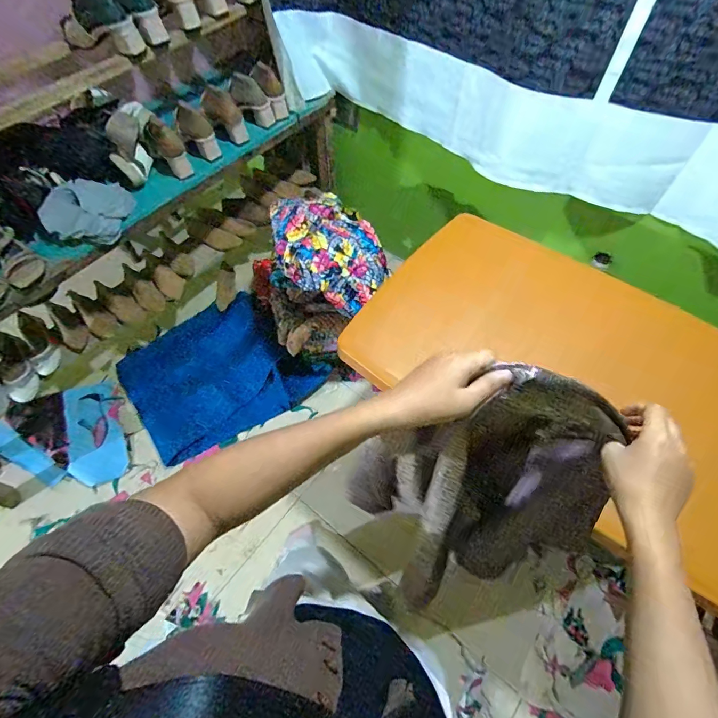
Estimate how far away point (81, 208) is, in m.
0.930
